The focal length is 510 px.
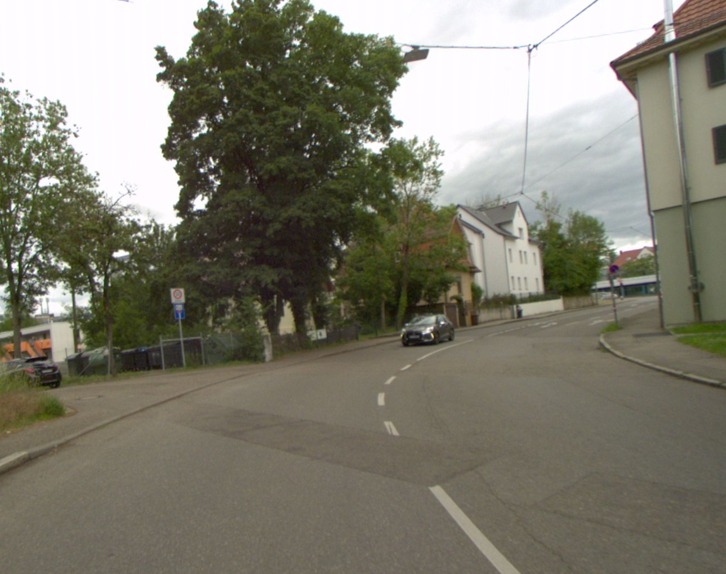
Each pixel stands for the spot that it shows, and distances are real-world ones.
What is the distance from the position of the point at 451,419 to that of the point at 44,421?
7239 mm

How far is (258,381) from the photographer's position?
14392mm

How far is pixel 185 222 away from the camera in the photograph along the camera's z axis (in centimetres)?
2431

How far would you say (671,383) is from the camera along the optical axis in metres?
12.6

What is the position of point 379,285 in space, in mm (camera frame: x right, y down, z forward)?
(869, -57, 39917)

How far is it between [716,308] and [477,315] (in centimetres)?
2331

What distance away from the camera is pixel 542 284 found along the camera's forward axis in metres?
66.0

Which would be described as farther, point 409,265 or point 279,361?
point 409,265

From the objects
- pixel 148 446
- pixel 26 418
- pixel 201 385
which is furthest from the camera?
pixel 201 385

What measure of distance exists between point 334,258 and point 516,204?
141 feet

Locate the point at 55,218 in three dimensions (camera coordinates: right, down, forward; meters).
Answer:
(-17.47, -4.03, 26.67)

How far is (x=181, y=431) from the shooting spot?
767 cm

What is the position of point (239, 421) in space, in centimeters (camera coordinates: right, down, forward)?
(-218, 234, 854)

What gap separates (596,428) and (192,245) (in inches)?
727

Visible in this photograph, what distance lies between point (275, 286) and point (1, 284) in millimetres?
18717

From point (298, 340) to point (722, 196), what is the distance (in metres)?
17.4

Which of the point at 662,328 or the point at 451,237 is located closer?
the point at 662,328

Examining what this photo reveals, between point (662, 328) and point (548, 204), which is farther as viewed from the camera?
point (548, 204)

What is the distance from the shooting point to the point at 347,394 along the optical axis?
1181 cm

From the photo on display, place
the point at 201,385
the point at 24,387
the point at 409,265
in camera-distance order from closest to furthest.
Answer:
the point at 24,387
the point at 201,385
the point at 409,265

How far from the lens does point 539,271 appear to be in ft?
216

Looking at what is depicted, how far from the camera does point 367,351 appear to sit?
25.3 m

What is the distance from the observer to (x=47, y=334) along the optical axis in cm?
6924
